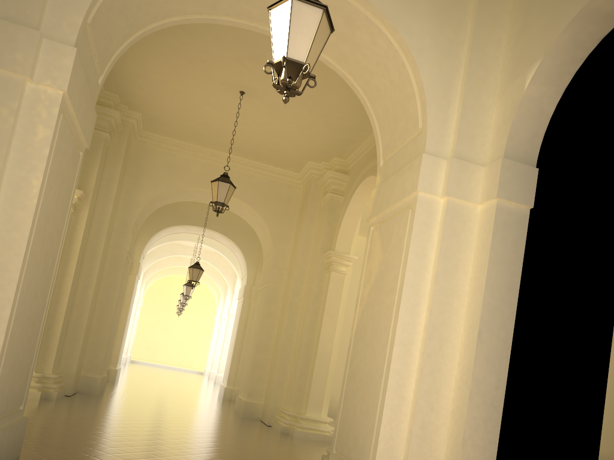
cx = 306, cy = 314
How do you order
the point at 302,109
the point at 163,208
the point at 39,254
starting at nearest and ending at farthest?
the point at 39,254 → the point at 302,109 → the point at 163,208

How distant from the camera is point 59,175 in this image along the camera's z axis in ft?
17.2

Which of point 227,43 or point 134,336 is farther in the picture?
point 134,336

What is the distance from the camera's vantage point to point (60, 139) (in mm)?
5017

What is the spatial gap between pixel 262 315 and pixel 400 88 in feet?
27.4

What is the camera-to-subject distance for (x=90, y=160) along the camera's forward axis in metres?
11.2

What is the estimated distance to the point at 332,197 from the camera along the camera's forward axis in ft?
41.2

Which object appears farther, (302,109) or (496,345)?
(302,109)

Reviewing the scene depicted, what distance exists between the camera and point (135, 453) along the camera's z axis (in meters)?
6.98

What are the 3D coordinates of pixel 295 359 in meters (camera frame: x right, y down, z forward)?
(-0.27, 1.09, 12.61)

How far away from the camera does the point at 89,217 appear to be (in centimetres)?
1140

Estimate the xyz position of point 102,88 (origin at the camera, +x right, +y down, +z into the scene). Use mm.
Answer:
(-4318, -4744, 11073)

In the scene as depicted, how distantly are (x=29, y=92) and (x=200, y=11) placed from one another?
8.61 feet

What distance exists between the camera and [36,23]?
4.65 metres

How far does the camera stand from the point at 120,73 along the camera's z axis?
1041cm

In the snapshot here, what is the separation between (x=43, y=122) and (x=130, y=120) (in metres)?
8.04

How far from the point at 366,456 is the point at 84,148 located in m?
4.71

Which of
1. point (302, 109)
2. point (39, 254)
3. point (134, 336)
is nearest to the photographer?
point (39, 254)

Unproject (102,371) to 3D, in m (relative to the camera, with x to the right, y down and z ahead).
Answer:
(-5.02, 1.41, 12.88)

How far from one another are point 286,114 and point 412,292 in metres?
6.76

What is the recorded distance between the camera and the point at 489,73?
231 inches

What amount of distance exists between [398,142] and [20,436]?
5472 mm

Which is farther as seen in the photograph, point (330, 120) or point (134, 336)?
point (134, 336)
